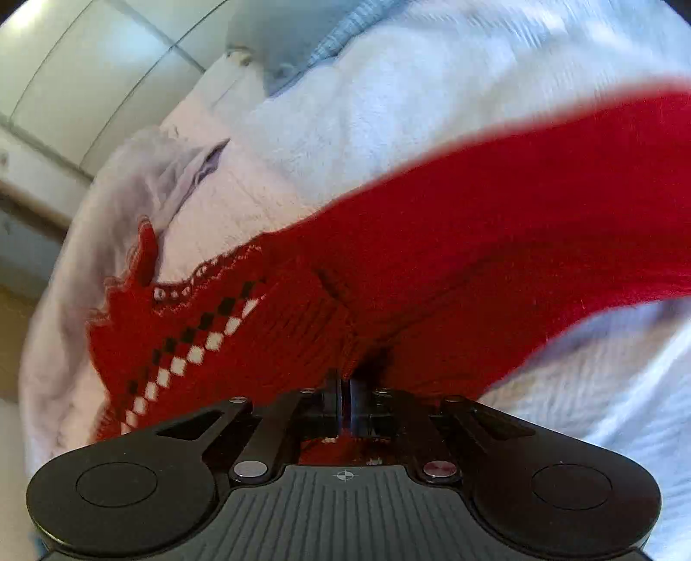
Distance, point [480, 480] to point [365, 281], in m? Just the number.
0.096

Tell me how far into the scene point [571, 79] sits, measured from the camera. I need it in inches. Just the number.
4.5

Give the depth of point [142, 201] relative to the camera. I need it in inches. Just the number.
13.0

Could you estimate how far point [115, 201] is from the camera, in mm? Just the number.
323

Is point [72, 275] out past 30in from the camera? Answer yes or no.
No

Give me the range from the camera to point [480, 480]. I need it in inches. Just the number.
2.0

